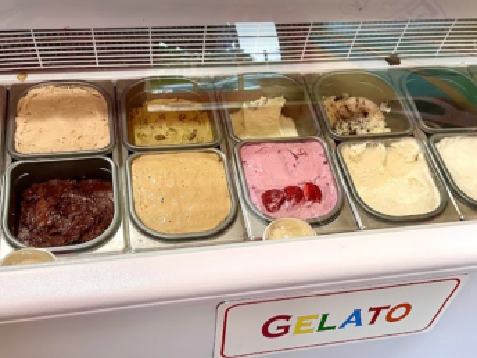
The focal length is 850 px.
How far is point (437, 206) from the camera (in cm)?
122.6
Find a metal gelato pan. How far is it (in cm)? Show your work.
Pixel: (50, 172)
Edges: (4, 197), (118, 189)
Apparent size = √((118 - 4)² + (197 - 189)²) = 114 px
Real size ≈ 16.1 cm
Distance = focal length · real size / apparent size = 850 · 16.1 / 114 = 120.0 cm
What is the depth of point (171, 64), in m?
1.276
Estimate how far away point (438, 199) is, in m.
1.240
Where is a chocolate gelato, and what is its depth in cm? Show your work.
Pixel: (65, 212)
Edges: (20, 224), (113, 200)
Apparent size = √((113 - 20)² + (224 - 200)²) = 96 px
Real size ≈ 13.3 cm
Distance = focal length · real size / apparent size = 850 · 13.3 / 96 = 117.8 cm
